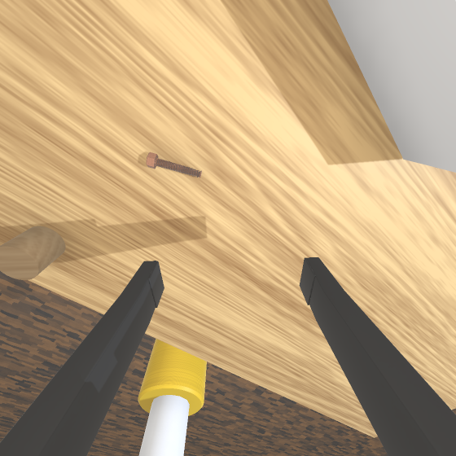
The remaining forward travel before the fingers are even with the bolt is 6 cm.
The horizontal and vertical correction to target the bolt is 4 cm to the left and 5 cm up.
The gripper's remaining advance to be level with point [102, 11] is 7 cm.
